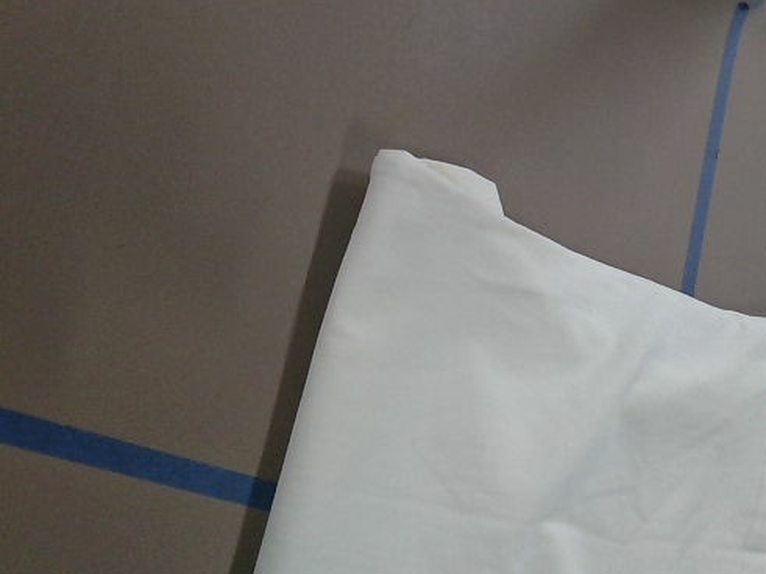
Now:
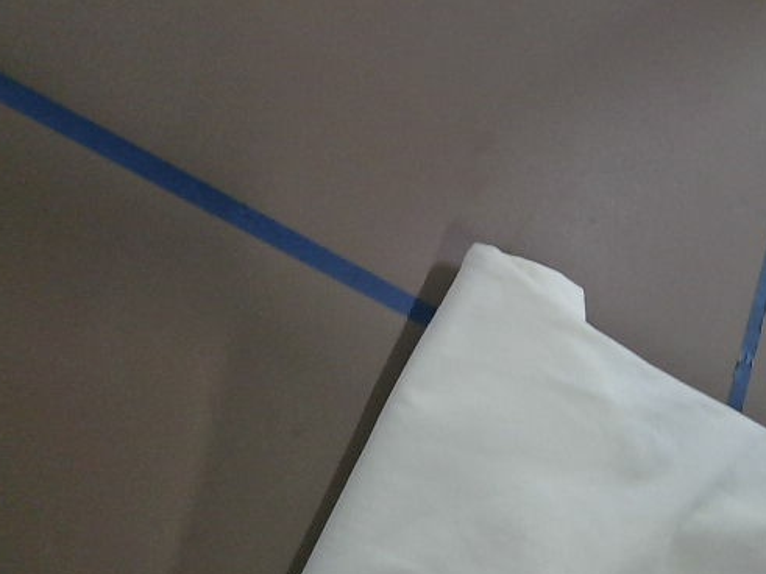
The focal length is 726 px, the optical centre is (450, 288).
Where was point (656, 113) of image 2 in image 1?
[556, 211]
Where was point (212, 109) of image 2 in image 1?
[12, 304]
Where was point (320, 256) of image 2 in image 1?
[179, 470]
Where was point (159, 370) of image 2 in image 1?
out of view
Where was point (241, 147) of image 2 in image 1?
[57, 348]
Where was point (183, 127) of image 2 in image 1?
out of view
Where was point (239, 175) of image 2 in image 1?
[59, 387]
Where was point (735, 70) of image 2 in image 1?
[633, 148]
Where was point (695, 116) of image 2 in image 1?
[596, 207]
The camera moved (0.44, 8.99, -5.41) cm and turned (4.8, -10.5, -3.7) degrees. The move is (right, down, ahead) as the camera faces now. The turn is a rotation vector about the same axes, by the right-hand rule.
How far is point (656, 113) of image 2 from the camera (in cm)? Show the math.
Match in image 1: (556, 211)
Lens distortion: small
Without the rotation = (556, 211) rotated by (-4.8, 10.5, 3.7) degrees = (699, 282)
Disparity in y = 282 − 113 = 169 px
Pixels from centre = 282 − 288 = -6 px
Depth = (focal length × move down − pixels from centre × move ahead) / disparity = (726 × 8.99 − (-6) × (-5.41)) / 169 = (6526.74 − 32.46) / 169 = 6494.28 / 169 = 38.4 cm
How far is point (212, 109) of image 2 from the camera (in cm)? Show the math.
Match in image 1: (12, 304)
Lens distortion: small
Without the rotation = (12, 304) rotated by (-4.8, 10.5, 3.7) degrees = (174, 339)
Disparity in y = 339 − 109 = 230 px
Pixels from centre = 339 − 288 = 51 px
Depth = (focal length × move down − pixels from centre × move ahead) / disparity = (726 × 8.99 − 51 × (-5.41)) / 230 = (6526.74 − (-275.91)) / 230 = 6802.65 / 230 = 29.6 cm
